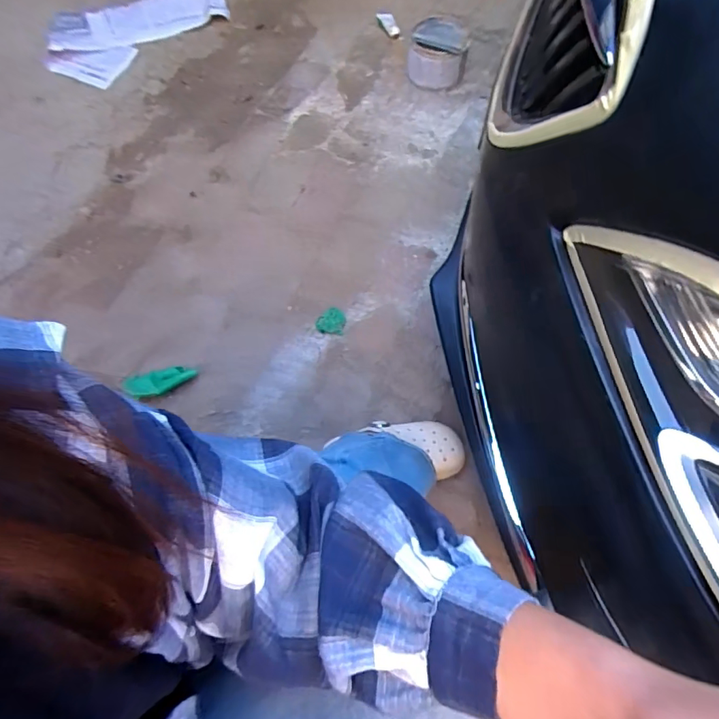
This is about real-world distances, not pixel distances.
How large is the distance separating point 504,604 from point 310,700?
0.221 m

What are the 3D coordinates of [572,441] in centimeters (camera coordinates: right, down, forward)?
(18.3, 7.0, 41.2)

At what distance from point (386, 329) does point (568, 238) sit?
621 millimetres

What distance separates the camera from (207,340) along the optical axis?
1023mm

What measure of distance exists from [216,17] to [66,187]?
28.41 inches

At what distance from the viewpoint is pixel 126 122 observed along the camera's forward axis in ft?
4.246

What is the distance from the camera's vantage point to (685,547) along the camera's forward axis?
12.07 inches

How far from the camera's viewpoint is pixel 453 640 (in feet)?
0.818

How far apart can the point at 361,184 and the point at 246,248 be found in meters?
0.322

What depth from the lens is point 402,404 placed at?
95.8cm

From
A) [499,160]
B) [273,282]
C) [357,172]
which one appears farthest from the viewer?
[357,172]

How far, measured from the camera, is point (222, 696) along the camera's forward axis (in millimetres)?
390

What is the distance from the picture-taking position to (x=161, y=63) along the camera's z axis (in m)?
1.384

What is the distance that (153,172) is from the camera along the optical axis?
3.949ft

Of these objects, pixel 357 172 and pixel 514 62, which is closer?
pixel 514 62

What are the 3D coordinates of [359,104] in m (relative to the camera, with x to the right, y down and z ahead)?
(0.001, -0.671, 1.263)

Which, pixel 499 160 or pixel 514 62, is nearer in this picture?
pixel 499 160

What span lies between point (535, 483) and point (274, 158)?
104.1cm

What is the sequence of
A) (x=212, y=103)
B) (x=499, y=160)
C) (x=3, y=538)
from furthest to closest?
(x=212, y=103) > (x=499, y=160) > (x=3, y=538)

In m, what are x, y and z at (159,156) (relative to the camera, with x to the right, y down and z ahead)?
(-0.507, -0.514, 1.217)

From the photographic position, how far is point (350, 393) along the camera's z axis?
0.969 meters

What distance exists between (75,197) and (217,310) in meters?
0.501

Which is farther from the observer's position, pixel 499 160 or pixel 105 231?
pixel 105 231
